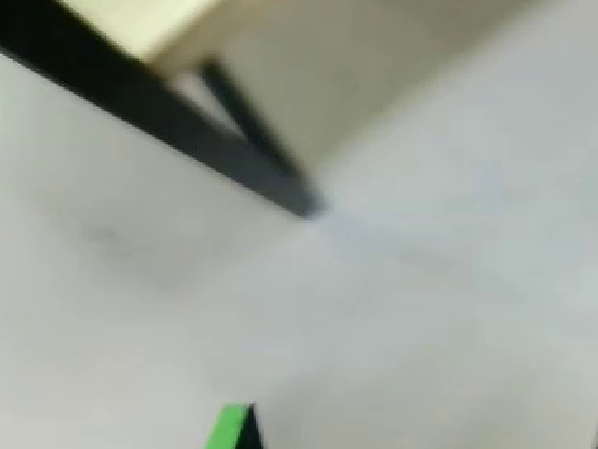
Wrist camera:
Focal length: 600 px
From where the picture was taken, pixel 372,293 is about 9.8 inches away.
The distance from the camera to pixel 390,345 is 9.7 inches.
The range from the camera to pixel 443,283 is 9.6 inches.
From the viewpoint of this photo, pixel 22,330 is 11.3 inches away.
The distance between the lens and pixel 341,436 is 9.6 inches.
